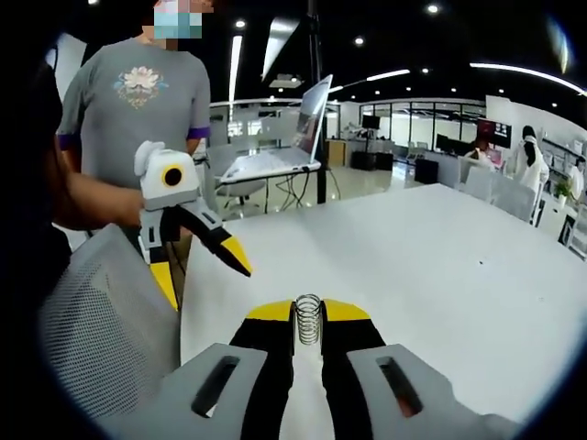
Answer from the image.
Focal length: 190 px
Compute the depth of the spring at (309, 323) in camera coordinates.

The distance from the camera to the spring at (309, 323) is 114 millimetres.

Who's closer to the camera, the surface at (395, 216) or the surface at (223, 128)?

Of the two, the surface at (395, 216) and the surface at (223, 128), the one nearest the camera is the surface at (395, 216).

How far does the surface at (188, 107) lie from the point of view of this shot?

The camera is separated from the surface at (188, 107) by 410 millimetres.

So is the surface at (155, 227) further from the camera than 300 millimetres, would you say?

No

Can you tell me which is farther away, the surface at (266, 165) or the surface at (385, 161)?

In this photo, of the surface at (266, 165) and the surface at (385, 161), the more distant one is the surface at (385, 161).

How much distance lies between the surface at (249, 180) and the spring at (309, 323), point to point?

A string stretched from the surface at (249, 180) to the spring at (309, 323) would measure 433 millimetres.

Estimate the real-world distance between the surface at (395, 216) and the surface at (155, 227).

The actual distance between the surface at (395, 216) and the surface at (155, 227) is close to 596 millimetres.

